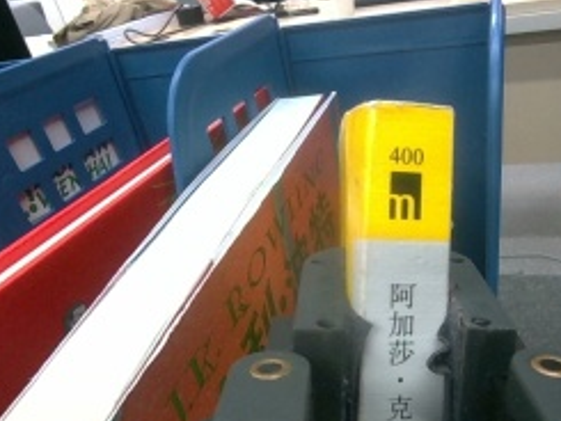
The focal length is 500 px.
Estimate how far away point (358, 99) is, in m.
0.20
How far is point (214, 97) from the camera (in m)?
0.15
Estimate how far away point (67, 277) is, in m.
0.11
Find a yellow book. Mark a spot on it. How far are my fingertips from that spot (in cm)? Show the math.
Where the fingertips would meet: pixel (377, 284), depth ~ 11.2 cm
Yellow book: pixel (397, 133), depth ~ 8.1 cm
Ahead = object depth - fingertip depth = 8.1 - 11.2 = -3.1 cm
Right of the fingertips ~ 0.1 cm
Down from the fingertips ~ -2.6 cm
Distance = sqrt(ahead**2 + right**2 + down**2) = sqrt((-3.1)**2 + 0.1**2 + (-2.6)**2) = 4.0 cm
